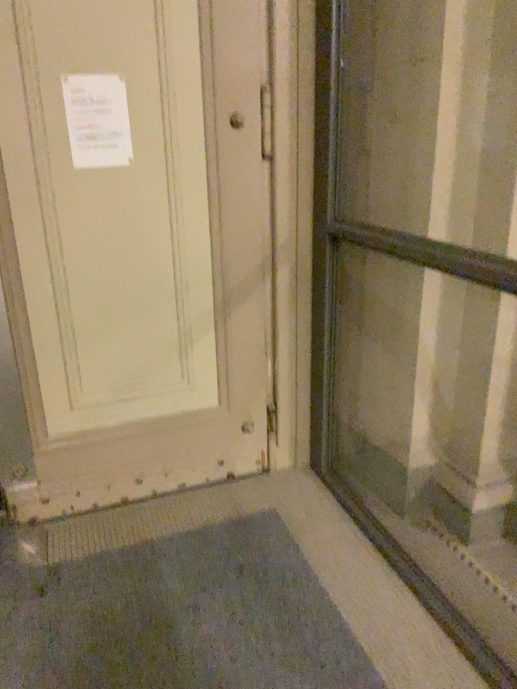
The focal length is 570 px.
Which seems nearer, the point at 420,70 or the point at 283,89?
the point at 420,70

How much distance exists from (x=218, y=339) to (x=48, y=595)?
1116 millimetres

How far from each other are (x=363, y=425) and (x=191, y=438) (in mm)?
759

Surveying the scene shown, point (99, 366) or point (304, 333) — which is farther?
point (304, 333)

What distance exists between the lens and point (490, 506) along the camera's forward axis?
7.02ft

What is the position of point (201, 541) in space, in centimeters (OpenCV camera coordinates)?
(-21, 79, 221)

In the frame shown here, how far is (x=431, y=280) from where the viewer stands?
6.77 feet

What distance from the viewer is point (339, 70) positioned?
2.20m

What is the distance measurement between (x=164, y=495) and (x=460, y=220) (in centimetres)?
164

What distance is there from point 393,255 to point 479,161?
50 centimetres

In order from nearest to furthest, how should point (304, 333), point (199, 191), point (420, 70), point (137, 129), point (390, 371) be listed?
point (420, 70) < point (137, 129) < point (199, 191) < point (390, 371) < point (304, 333)

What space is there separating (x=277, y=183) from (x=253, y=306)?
1.68ft

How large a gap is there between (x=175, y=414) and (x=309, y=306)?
2.40 ft

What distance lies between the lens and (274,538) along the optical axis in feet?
7.27

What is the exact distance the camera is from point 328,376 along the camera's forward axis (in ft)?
8.59

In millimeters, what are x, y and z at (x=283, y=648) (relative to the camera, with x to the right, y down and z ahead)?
(77, 944, 1731)

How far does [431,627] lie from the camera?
5.92 ft

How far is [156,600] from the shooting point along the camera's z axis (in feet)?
6.32

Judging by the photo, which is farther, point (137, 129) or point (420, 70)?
point (137, 129)

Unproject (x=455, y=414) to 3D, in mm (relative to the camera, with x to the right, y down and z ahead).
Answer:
(772, 303, 2232)

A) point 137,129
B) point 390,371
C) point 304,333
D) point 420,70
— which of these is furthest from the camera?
point 304,333

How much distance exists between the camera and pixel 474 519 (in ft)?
7.17

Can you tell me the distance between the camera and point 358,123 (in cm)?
225
